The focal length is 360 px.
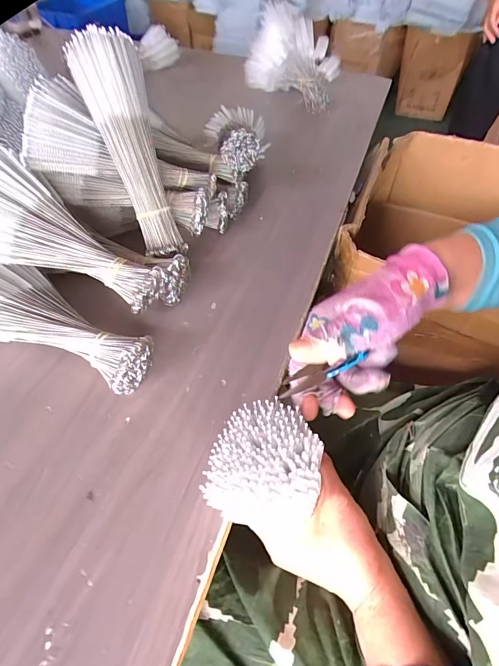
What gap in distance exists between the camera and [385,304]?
9.76 inches

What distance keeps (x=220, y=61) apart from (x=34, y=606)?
3.374ft

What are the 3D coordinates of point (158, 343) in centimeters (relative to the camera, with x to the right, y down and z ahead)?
(-9.4, 1.1, 37.6)

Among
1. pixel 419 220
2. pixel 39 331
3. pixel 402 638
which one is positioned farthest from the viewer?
pixel 419 220

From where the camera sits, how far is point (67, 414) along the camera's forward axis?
1.067ft

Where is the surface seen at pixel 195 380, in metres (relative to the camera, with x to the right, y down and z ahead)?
(-0.052, 0.046, 0.352)

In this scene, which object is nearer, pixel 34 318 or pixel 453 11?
pixel 34 318

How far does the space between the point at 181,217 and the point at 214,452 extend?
28.2 centimetres

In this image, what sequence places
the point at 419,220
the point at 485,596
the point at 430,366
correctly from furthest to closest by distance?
the point at 419,220 → the point at 430,366 → the point at 485,596

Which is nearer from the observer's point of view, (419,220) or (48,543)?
(48,543)

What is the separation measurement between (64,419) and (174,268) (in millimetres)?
181

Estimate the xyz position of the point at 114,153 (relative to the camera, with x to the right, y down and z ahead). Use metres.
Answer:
(-0.141, -0.186, 0.378)

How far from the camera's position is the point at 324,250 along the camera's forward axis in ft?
1.592

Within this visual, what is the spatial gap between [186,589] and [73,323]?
23.7 cm

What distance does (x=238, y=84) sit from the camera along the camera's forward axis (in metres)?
0.847

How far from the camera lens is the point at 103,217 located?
1.507ft

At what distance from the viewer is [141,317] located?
0.395 meters

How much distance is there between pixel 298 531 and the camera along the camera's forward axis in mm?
265

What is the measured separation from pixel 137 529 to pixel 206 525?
0.051m

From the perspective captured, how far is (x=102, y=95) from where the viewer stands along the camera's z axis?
35.4cm

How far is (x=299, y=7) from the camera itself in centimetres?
222.3

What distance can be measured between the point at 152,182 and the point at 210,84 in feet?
2.142

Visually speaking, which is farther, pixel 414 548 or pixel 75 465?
pixel 75 465
